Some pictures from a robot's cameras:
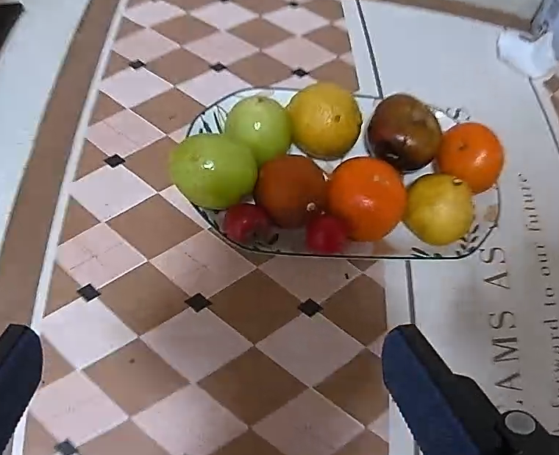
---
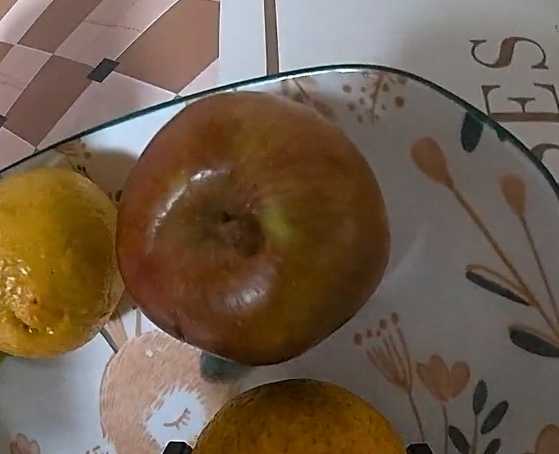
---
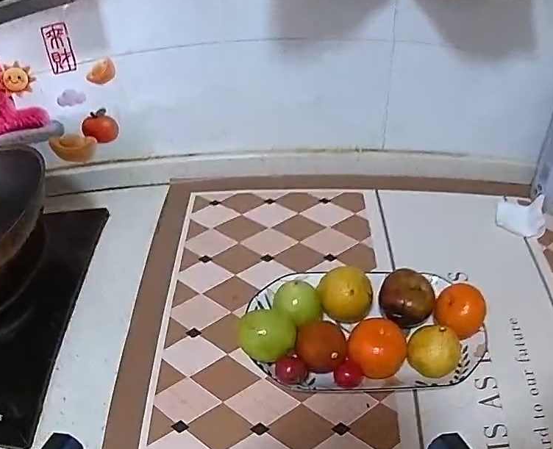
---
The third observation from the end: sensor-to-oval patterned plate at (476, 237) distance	35 centimetres
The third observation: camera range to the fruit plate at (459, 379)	43 centimetres
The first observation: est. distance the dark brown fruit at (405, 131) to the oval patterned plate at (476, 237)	11 centimetres
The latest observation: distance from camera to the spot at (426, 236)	63 centimetres
